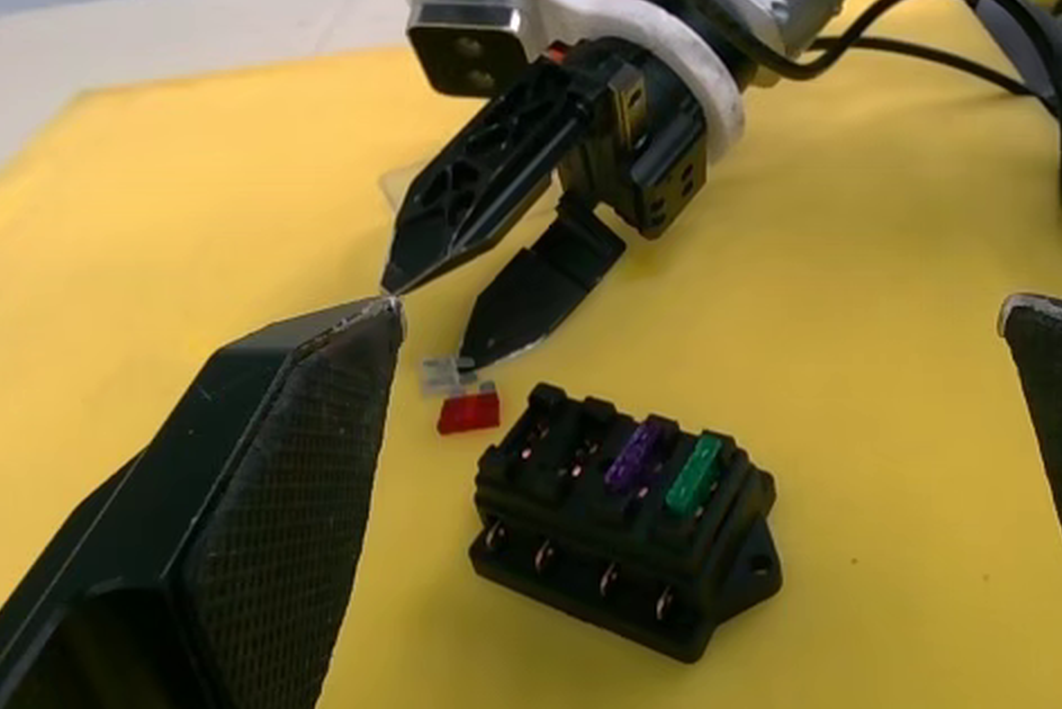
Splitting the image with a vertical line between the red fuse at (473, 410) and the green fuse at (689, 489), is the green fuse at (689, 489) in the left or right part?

Right.

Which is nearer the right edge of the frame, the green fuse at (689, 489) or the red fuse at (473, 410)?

The green fuse.

